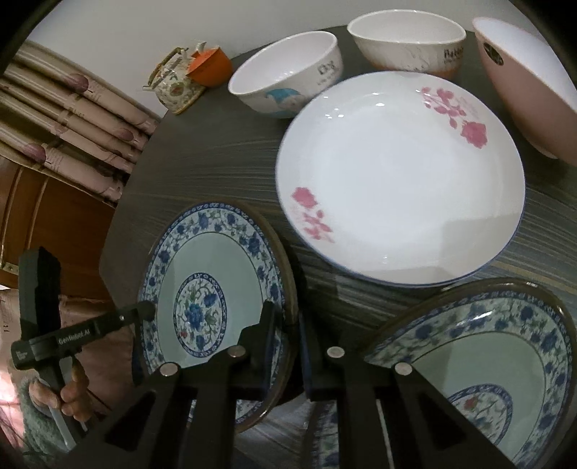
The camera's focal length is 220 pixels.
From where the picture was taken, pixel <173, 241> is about 0.191 meters away.
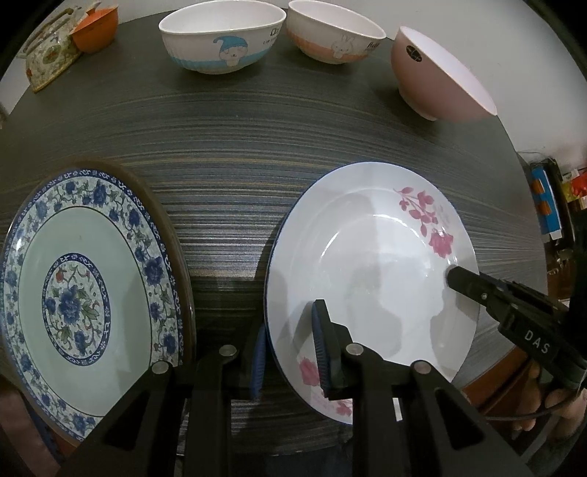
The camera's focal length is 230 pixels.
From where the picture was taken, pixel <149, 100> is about 0.124 meters away.
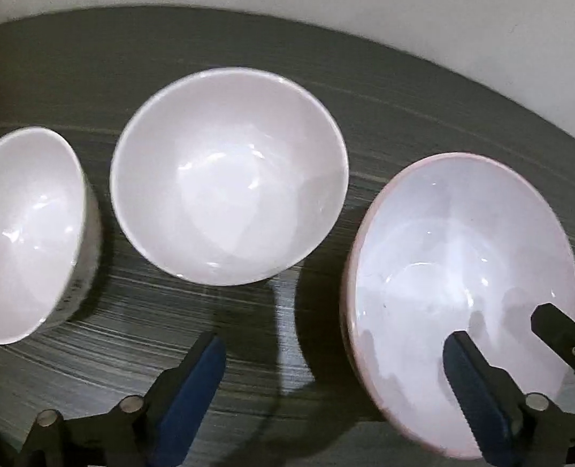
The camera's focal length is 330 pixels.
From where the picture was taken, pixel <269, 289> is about 0.188 meters away.
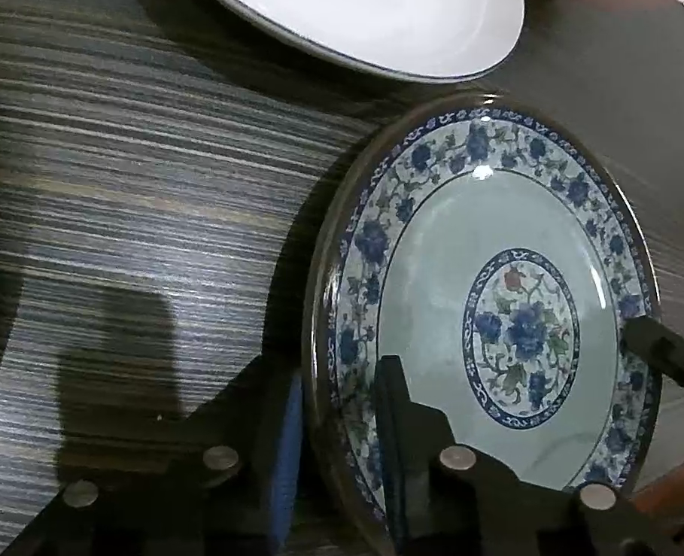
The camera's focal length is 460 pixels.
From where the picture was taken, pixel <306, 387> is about 0.101 meters away.
